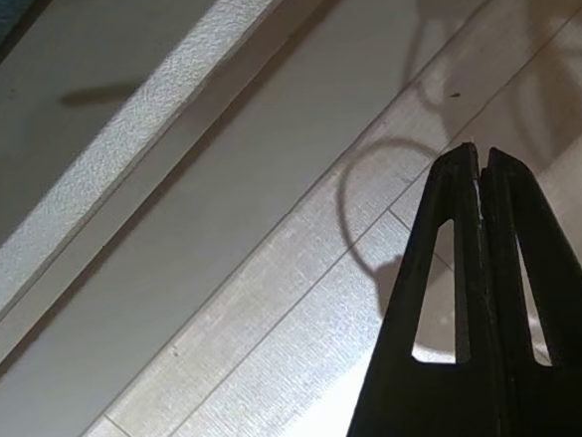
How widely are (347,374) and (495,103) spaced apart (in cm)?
26.4

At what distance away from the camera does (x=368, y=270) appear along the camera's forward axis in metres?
0.545

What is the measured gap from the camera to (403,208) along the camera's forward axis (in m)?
0.531

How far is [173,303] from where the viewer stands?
50.6 centimetres

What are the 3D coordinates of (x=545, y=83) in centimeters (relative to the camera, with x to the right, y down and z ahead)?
(20.2, -10.9, 48.7)

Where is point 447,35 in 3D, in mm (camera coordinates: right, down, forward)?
(106, -125, 424)

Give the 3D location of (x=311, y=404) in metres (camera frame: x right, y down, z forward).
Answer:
(0.020, 0.162, 0.579)

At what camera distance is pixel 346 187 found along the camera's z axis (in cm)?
53.7

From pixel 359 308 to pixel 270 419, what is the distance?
13.1 cm

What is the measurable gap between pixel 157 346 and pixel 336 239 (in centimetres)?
16.0

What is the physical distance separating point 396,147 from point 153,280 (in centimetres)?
21.1

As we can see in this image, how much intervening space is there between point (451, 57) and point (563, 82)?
93 mm

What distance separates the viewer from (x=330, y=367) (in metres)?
0.569

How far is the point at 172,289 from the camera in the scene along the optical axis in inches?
19.84

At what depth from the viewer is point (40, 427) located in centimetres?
55.0

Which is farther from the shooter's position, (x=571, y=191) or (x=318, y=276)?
(x=318, y=276)

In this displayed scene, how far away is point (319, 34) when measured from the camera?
0.443m

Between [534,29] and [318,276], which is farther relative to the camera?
[318,276]

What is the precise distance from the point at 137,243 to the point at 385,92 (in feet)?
0.693

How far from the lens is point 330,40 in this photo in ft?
1.450
